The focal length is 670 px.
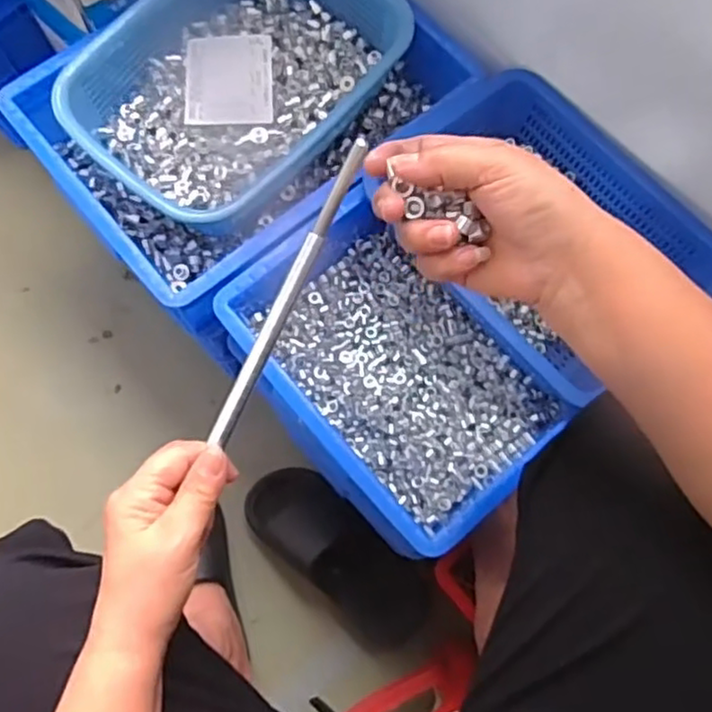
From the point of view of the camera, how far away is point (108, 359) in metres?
0.92

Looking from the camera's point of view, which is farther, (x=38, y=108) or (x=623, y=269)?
(x=38, y=108)

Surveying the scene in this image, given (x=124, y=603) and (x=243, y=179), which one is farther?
(x=243, y=179)

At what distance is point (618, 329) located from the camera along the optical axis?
0.34 m

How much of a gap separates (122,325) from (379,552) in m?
0.47

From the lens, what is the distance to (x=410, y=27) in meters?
0.69

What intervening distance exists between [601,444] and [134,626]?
301 mm

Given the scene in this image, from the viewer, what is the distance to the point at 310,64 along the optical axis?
0.73m

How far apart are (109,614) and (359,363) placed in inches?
14.72

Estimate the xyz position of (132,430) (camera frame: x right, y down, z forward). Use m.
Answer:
(-0.300, 0.099, 0.900)

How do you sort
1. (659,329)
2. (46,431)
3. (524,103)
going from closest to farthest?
(659,329) → (524,103) → (46,431)

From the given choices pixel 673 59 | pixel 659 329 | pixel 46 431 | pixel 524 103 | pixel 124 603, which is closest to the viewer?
pixel 659 329

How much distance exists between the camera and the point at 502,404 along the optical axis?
66.0cm

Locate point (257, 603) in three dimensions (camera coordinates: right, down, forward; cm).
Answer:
(-12.1, 30.5, 83.2)

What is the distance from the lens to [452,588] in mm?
715

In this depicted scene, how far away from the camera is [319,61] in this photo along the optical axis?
0.73 metres

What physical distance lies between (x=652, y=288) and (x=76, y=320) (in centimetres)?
79.7

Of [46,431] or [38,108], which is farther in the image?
[46,431]

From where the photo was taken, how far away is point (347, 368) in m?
0.69

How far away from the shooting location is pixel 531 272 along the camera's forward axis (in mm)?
359

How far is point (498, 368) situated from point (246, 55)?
16.67 inches

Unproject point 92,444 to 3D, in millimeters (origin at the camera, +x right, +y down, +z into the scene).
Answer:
(-350, 117, 890)

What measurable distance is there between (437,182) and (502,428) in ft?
1.15
